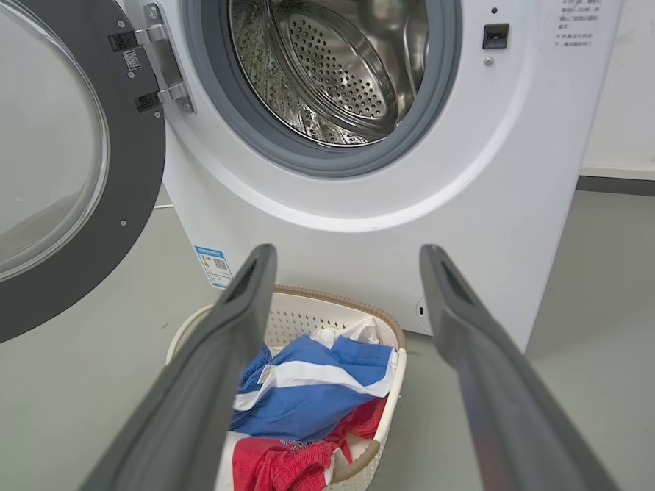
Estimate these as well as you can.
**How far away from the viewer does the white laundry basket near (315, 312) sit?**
The picture puts the white laundry basket near (315, 312) at a depth of 57.9 cm.

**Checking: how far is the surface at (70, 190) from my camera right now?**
In this image, the depth of the surface at (70, 190) is roughly 46.4 cm.

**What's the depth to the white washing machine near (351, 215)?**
In this image, the depth of the white washing machine near (351, 215) is roughly 52.9 cm.

